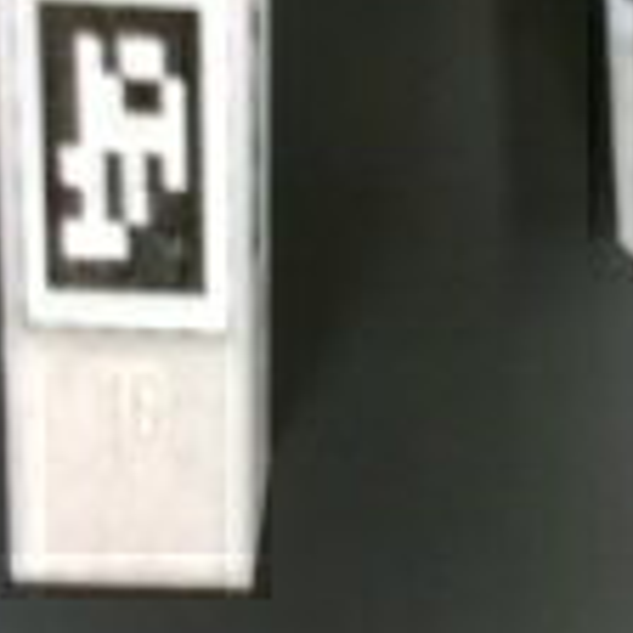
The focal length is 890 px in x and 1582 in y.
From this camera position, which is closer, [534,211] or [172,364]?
[172,364]

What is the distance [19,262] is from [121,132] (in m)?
0.015

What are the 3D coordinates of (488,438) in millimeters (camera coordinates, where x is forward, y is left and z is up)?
(142, -28, -11)

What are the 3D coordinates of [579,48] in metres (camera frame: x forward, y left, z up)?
(0.134, -0.040, 0.023)

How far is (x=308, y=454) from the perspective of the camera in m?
0.143

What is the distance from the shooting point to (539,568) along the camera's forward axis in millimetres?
144

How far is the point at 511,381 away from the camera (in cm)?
14.1

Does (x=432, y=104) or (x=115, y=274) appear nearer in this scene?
(x=115, y=274)

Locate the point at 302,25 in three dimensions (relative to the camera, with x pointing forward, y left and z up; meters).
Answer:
(0.135, 0.002, 0.025)

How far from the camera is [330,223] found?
138 mm

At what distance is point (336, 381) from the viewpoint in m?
0.141

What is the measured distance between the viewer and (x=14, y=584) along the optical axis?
147mm

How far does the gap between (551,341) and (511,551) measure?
20mm

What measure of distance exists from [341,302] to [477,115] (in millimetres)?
27

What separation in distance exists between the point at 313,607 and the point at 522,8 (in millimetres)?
63

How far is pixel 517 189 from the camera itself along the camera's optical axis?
13.7 centimetres

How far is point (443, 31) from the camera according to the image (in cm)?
13.5

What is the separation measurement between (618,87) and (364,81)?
0.125ft

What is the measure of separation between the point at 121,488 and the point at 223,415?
0.046ft

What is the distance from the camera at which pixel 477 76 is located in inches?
5.33
